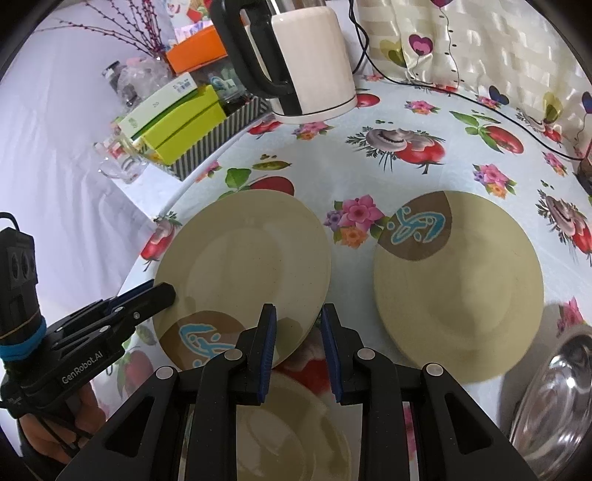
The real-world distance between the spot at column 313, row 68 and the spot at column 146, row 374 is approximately 42 centimeters.
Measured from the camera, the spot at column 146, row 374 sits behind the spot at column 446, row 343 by 6 centimeters.
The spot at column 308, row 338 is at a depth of 16 centimeters.
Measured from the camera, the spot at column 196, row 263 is 17 centimeters away.
